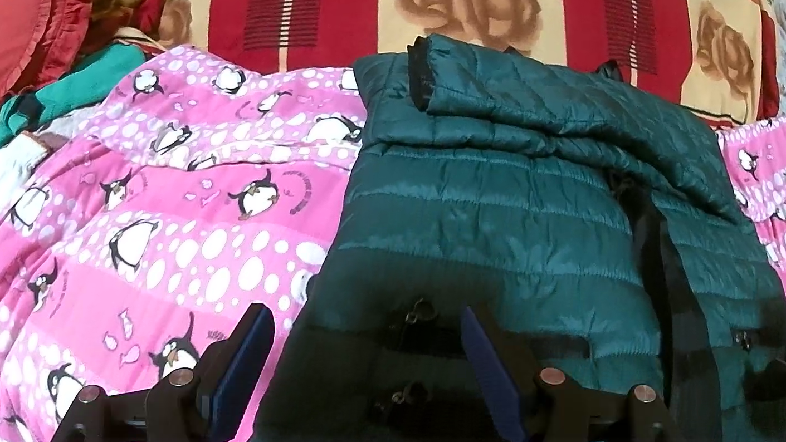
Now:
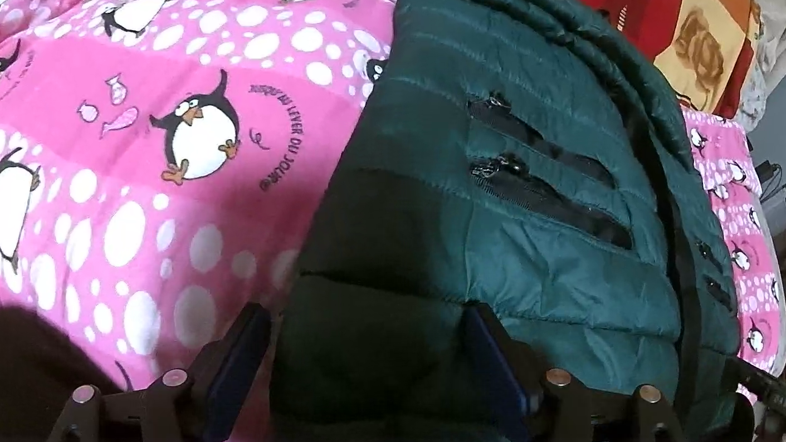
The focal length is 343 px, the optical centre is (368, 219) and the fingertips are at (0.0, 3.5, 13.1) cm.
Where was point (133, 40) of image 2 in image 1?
[133, 275]
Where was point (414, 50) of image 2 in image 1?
[342, 271]
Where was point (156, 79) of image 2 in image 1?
[150, 319]
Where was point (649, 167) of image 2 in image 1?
[656, 289]
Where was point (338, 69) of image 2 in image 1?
[275, 305]
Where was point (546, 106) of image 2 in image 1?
[503, 274]
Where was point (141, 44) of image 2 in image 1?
[138, 280]
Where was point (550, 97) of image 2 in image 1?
[510, 258]
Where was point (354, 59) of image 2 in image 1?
[292, 286]
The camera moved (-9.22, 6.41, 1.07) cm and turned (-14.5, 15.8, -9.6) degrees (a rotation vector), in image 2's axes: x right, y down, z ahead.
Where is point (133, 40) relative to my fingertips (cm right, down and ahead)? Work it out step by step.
Match in image 1: (133, 275)
Lens distortion: significant, but it mostly cancels in the depth
Without the rotation = (133, 275) rotated by (14.5, -15.8, 9.6) degrees = (-46, 129)
Shift in x = -46 − 133 = -179 px
Pixels from centre = -46 − 368 = -414 px
Depth = (focal length × move right − pixels from centre × move ahead) / shift = (343 × (-9.22) − (-414) × 1.07) / (-179) = (-3162.46 − (-442.98)) / (-179) = -2719.48 / (-179) = 15.2 cm
Right of the camera ≈ -14.4 cm
Down from the camera ≈ -10.9 cm
From the fingertips = (right, down, depth) − fingertips = (-14.4, -10.9, 15.2) − (0.0, 3.5, 13.1) = (-14.4, -14.4, 2.1) cm
Would closing now pinch that exact spot? no
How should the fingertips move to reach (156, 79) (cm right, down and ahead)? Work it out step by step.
Match in image 1: (150, 319)
Lens distortion: too large to triangulate
Depth by eye ≈ 13.6 cm
Right of the camera ≈ -10.5 cm
Down from the camera ≈ -6.9 cm
From the fingertips = (right, down, depth) − fingertips = (-10.5, -6.9, 13.6) − (0.0, 3.5, 13.1) = (-10.5, -10.4, 0.5) cm
Would closing now pinch that exact spot? no
